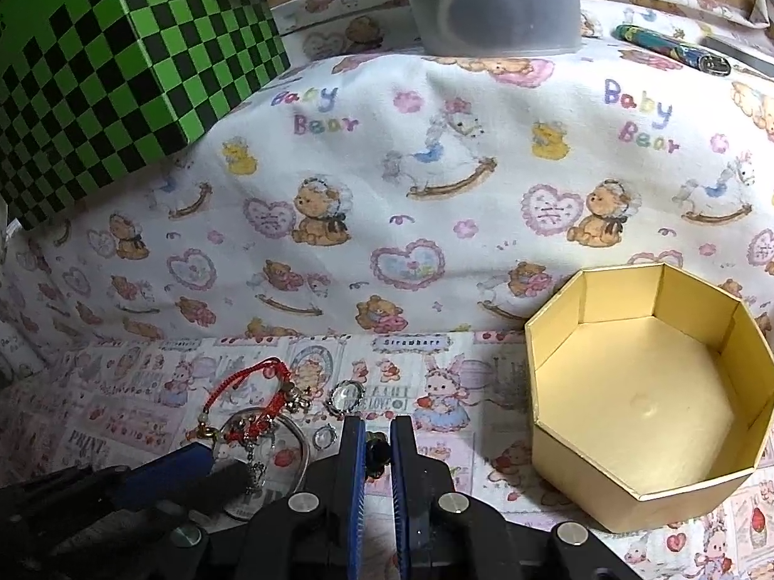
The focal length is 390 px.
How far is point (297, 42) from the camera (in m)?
0.20
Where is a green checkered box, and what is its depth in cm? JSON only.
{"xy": [106, 56], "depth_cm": 9.4}
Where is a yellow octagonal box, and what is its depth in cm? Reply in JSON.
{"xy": [657, 379], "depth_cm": 15.6}
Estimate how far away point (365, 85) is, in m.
0.13
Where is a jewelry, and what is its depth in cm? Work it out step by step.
Pixel: (343, 401)
Edges: (334, 416), (355, 380)
Size in the image = sqrt((355 - 334)^2 + (416 - 380)^2) = 42 px
True size: about 2.3 cm
Depth = focal length * true size / size in the image = 390 * 2.3 / 42 = 21.4 cm
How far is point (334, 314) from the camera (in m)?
0.23
